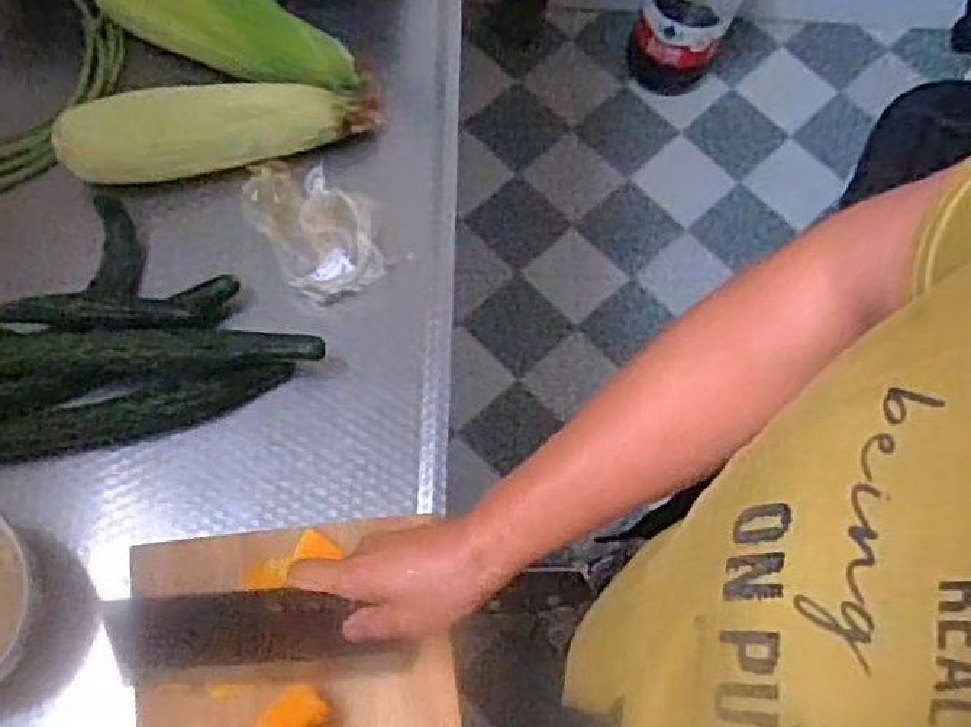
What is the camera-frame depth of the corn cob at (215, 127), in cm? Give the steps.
Edges: (53, 148), (379, 108)
Real size across the line of sight ≈ 25.9 cm
Apparent size = √((379 - 53)² + (148 - 108)²) = 328 px
Focal length ≈ 880 px
Distance from the camera = focal length · real size / apparent size = 880 · 25.9 / 328 = 69.5 cm
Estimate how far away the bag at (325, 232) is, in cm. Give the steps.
Edges: (273, 161), (357, 293)
Real size across the line of sight ≈ 12.4 cm
Apparent size = √((357 - 273)² + (293 - 161)²) = 156 px
Distance from the camera = focal length · real size / apparent size = 880 · 12.4 / 156 = 69.9 cm
